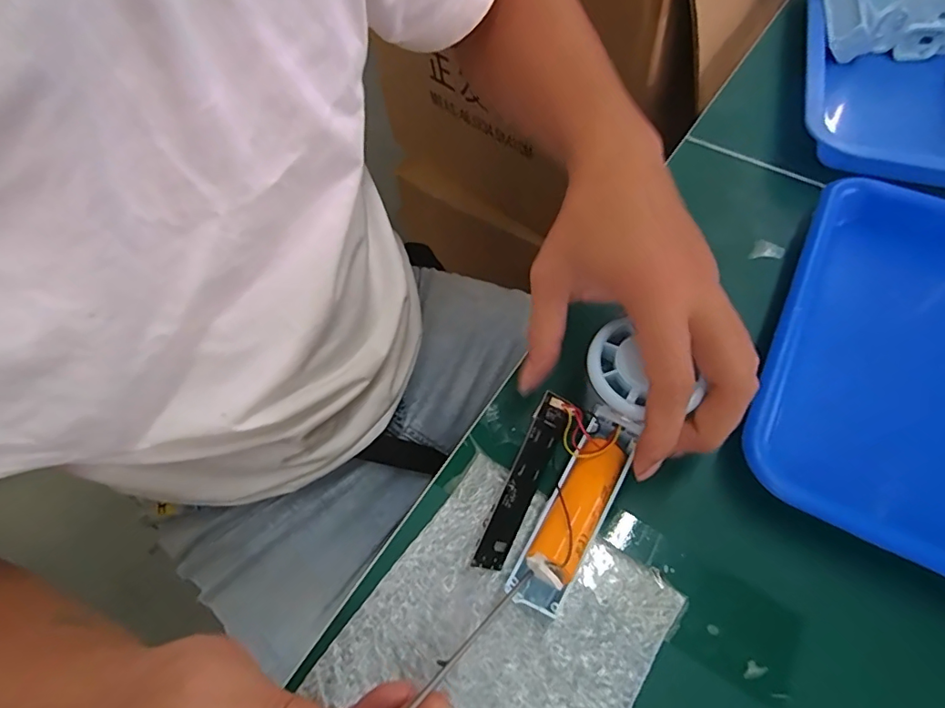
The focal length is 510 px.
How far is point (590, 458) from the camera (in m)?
0.226
